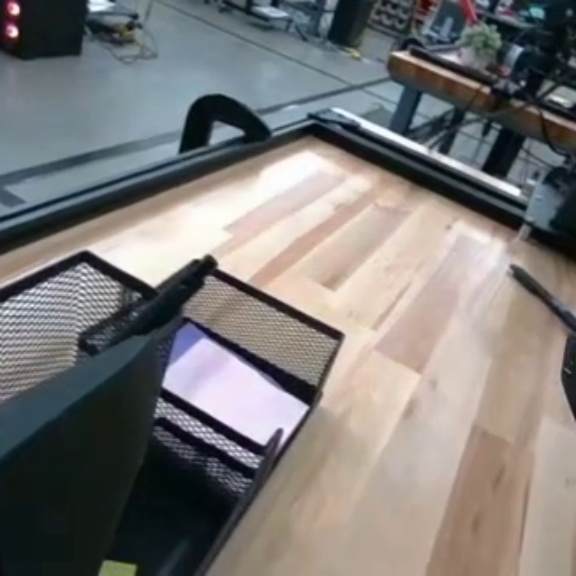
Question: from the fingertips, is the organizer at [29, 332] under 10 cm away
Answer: Nope.

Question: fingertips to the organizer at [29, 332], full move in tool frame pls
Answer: 12.2 cm to the left, 4.3 cm down, 9.7 cm forward.

